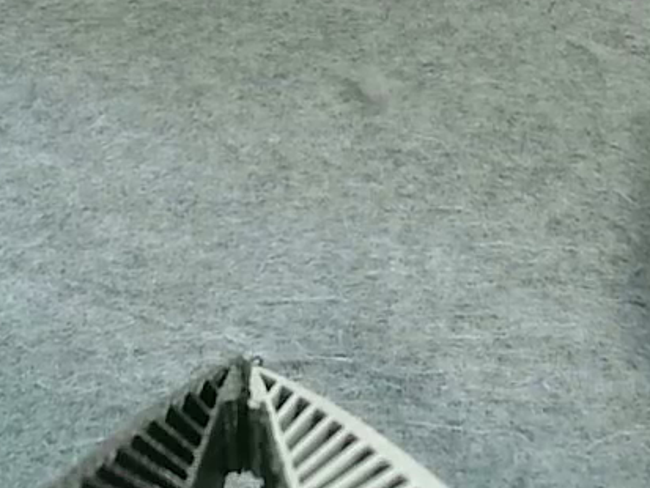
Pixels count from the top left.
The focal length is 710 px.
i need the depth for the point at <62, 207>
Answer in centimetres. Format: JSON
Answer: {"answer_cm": 26.8}
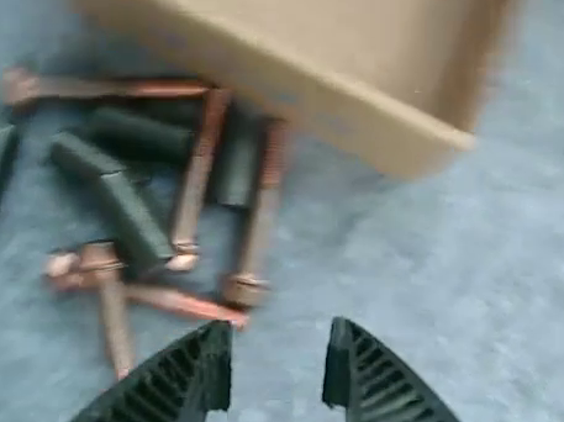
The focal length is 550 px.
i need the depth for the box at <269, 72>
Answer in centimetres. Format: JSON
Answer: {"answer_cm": 19.1}
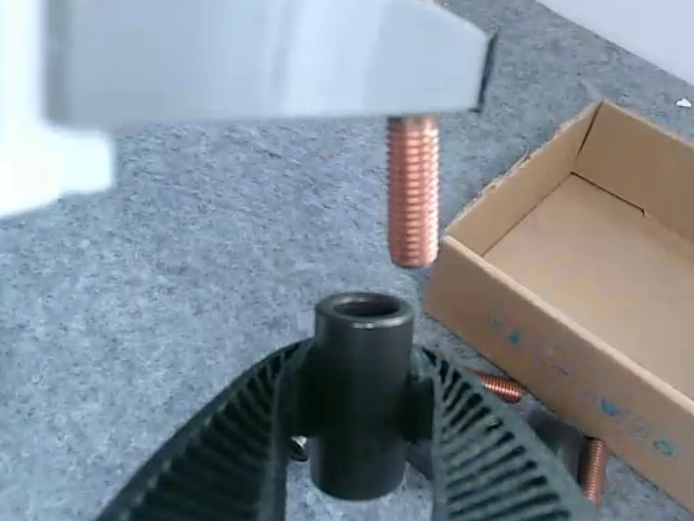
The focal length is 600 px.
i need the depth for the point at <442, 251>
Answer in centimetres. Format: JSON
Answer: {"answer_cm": 25.0}
